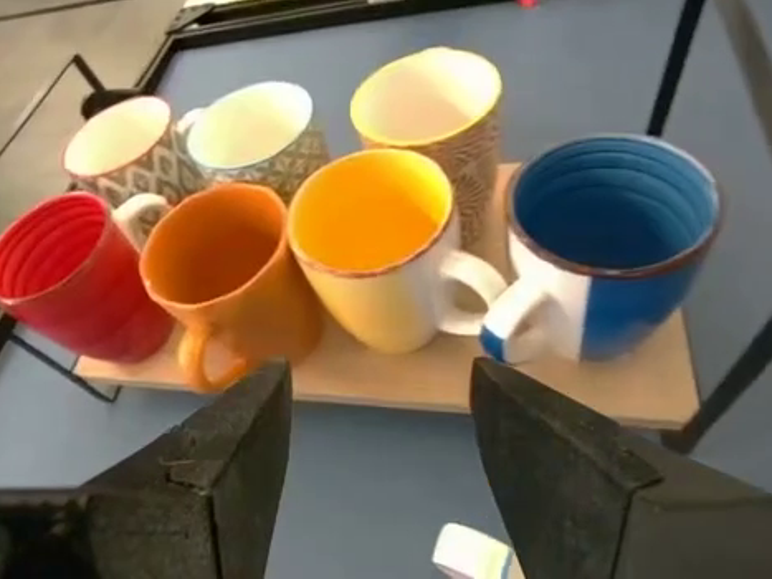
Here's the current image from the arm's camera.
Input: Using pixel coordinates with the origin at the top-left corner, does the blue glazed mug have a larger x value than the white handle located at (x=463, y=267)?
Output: yes
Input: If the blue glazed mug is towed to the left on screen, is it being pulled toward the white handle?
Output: yes
